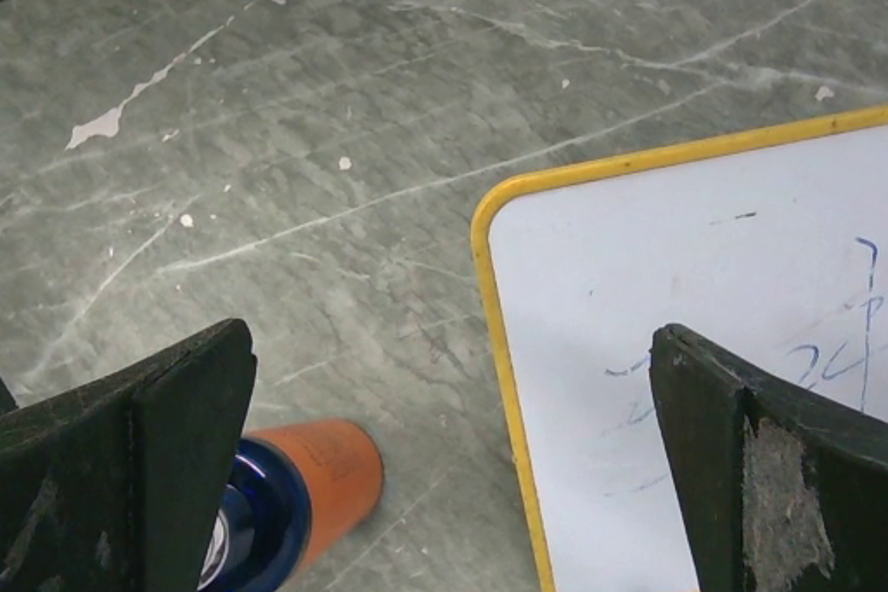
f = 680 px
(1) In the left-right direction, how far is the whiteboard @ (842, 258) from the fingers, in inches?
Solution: 5.3 to the right
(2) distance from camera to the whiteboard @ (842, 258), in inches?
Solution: 9.6
